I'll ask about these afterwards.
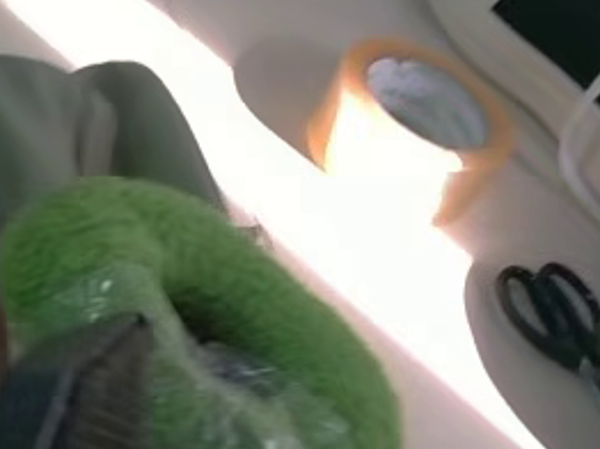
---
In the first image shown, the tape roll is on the right.
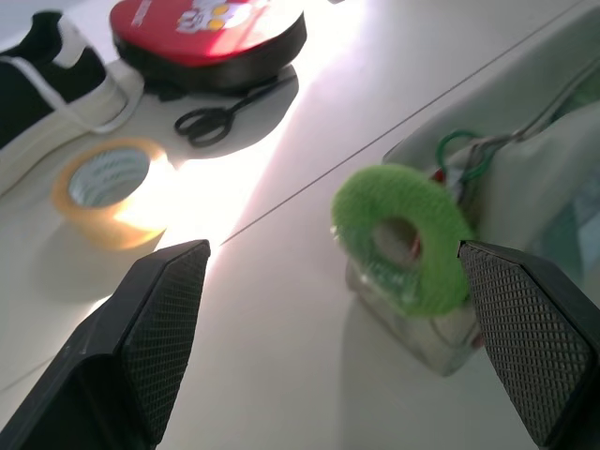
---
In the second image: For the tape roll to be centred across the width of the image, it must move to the right.
